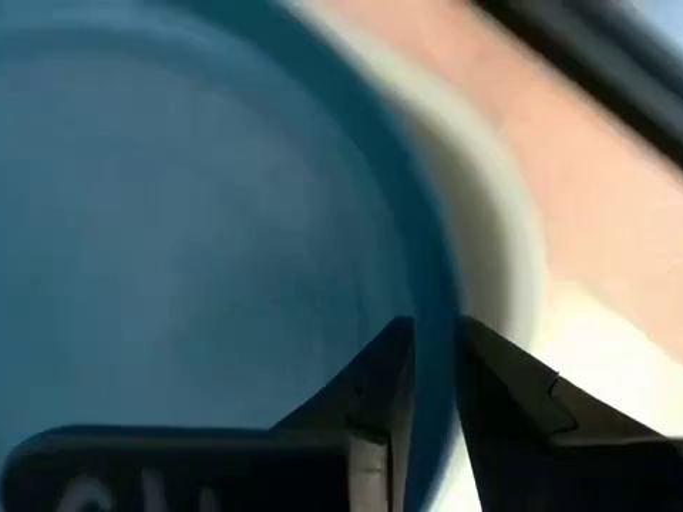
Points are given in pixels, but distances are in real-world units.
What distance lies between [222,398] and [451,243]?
3.11 inches

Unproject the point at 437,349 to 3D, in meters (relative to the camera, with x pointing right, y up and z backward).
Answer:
(0.027, -0.026, -0.127)

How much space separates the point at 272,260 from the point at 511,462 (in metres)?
0.082

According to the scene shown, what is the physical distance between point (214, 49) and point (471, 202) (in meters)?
0.081

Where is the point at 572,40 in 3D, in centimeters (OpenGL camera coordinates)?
(6.9, 6.4, -13.2)

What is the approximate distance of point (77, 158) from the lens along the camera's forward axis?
129 mm

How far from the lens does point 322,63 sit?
0.124 meters

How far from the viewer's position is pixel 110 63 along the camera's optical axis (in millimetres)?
127

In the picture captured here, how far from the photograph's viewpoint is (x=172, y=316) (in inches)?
5.21

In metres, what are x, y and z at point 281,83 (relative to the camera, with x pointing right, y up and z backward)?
(-0.016, 0.046, -0.125)

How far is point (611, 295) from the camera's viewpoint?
0.140 m

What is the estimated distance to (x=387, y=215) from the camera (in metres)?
0.127

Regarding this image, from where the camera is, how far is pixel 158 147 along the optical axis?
12.8 centimetres

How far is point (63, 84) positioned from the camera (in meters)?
0.128

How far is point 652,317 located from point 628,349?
13mm

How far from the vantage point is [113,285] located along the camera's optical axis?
5.20 inches

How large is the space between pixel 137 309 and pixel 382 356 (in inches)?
3.25

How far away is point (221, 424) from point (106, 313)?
0.148 feet
